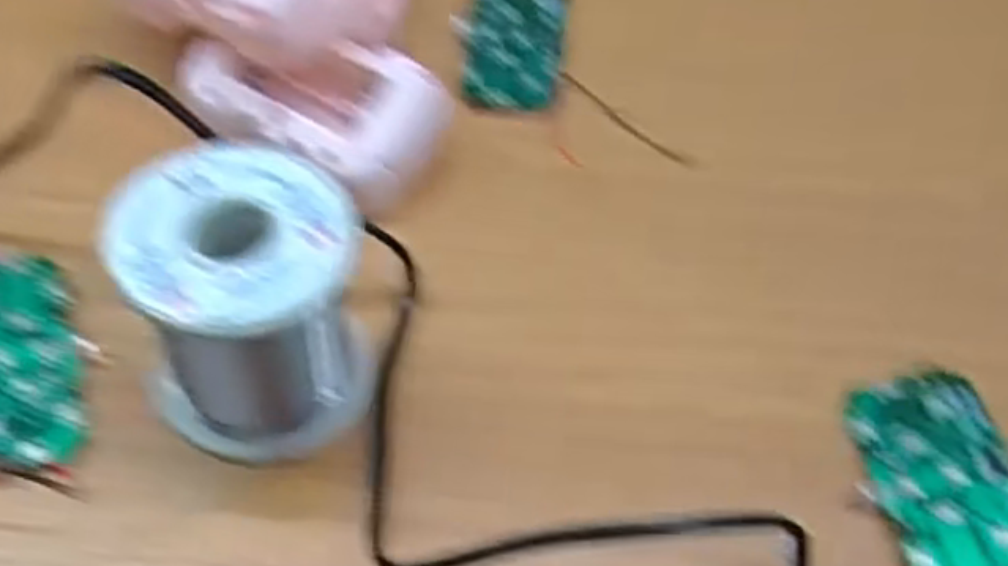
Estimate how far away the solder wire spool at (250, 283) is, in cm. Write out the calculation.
Edges: (232, 142), (232, 462)
Physical size: about 8.9 cm
Apparent size = 462 - 142 = 320 px
Focal length: about 1120 px
Distance from the camera = focal length * physical size / apparent size = 1120 * 8.9 / 320 = 31.1 cm
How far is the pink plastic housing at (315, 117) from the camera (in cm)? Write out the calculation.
Edges: (193, 41), (429, 168)
Physical size: about 9.0 cm
Apparent size = sqrt((429 - 193)^2 + (168 - 41)^2) = 268 px
Distance from the camera = focal length * physical size / apparent size = 1120 * 9.0 / 268 = 37.6 cm
